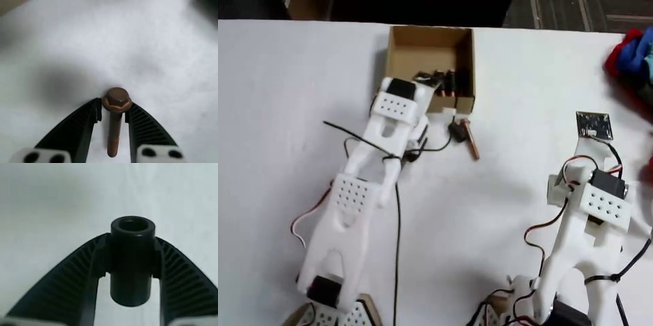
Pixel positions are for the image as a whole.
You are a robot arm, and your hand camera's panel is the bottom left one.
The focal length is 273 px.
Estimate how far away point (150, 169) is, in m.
0.175
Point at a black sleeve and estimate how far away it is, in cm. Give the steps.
Pixel: (131, 268)
Opposite edges: (134, 216), (134, 306)
Apparent size = 306 - 216 = 90 px
True size ~ 4.4 cm
Distance from the camera = focal length * true size / apparent size = 273 * 4.4 / 90 = 13.3 cm
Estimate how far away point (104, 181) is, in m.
0.175
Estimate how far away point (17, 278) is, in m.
0.182
